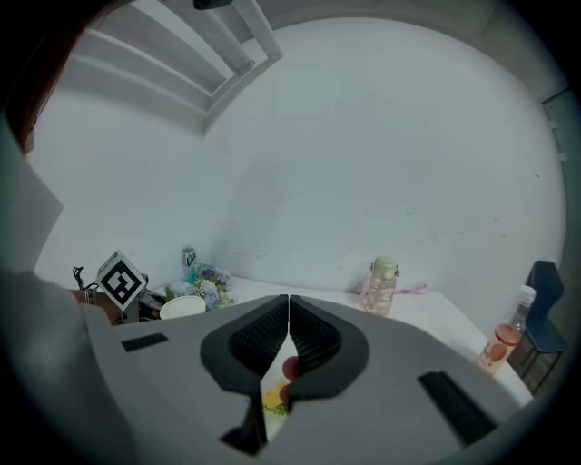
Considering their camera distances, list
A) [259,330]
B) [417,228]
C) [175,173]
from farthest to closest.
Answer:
[175,173] → [417,228] → [259,330]

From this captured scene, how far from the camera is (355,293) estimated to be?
48.5 cm

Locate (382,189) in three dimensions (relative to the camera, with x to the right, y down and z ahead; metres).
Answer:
(0.331, -0.146, 0.435)

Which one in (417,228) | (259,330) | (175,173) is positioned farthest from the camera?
(175,173)

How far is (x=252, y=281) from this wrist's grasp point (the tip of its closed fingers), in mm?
588

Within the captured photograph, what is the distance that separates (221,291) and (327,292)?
423 millimetres

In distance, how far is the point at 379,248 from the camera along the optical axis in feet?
1.508

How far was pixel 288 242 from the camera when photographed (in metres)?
0.567

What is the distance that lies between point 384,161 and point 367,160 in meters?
0.066

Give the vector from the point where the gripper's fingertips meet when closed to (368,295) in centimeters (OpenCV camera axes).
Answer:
(24.2, 15.0, 25.9)

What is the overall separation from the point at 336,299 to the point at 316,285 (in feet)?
0.351

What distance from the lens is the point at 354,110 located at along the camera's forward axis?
0.422m

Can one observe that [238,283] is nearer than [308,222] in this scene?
No

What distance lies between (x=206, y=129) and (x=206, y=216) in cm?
55.6

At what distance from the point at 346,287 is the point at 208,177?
88.5 cm

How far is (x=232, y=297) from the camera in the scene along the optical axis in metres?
0.488

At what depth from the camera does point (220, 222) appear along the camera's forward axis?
675 mm

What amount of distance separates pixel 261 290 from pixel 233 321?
54.1 centimetres

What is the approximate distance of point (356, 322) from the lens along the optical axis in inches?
2.41

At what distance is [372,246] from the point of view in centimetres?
46.6

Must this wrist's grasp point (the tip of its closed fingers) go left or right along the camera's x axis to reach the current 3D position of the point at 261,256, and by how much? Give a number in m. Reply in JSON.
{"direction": "left", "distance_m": 0.129}

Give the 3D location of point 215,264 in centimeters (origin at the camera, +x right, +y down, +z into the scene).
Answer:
(-43.7, 20.3, 71.9)

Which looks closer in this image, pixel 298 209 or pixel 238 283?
pixel 298 209

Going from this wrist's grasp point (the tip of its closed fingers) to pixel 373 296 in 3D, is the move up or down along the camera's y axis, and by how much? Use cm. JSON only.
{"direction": "down", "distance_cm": 14.7}

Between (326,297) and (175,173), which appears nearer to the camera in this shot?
(326,297)

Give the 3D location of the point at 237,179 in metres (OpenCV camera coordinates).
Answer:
(-0.261, -0.243, 0.616)

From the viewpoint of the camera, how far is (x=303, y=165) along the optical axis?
0.514 meters
